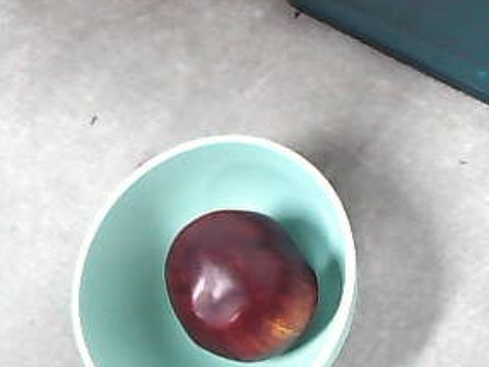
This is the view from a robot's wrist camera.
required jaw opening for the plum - 53 millimetres.
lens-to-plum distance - 285 millimetres.
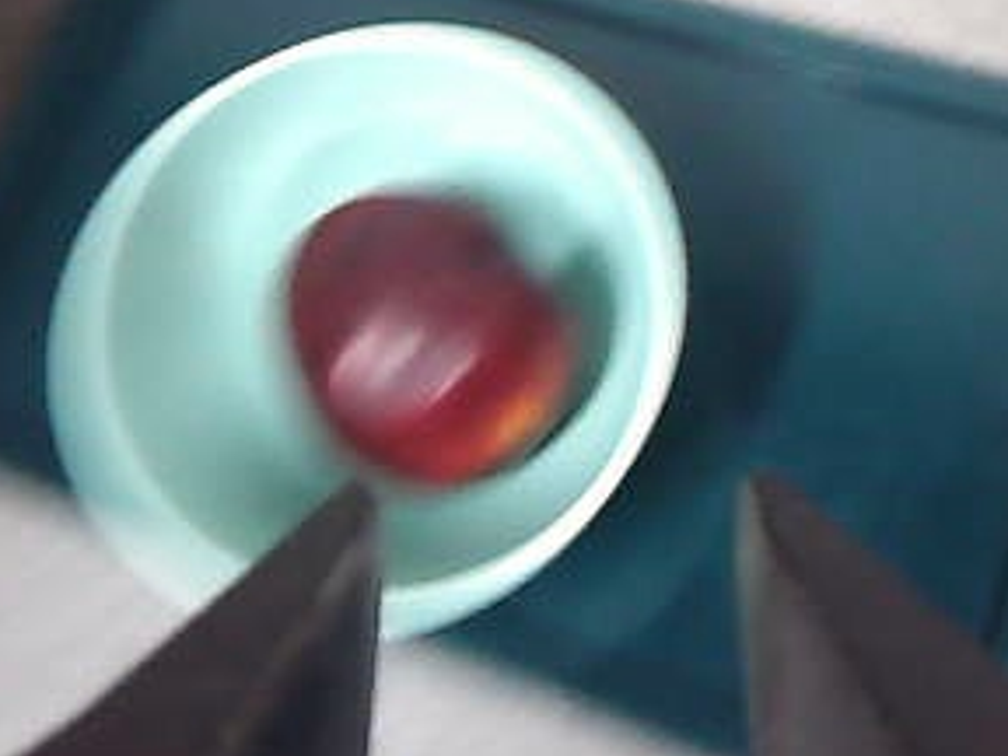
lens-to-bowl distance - 333 millimetres.
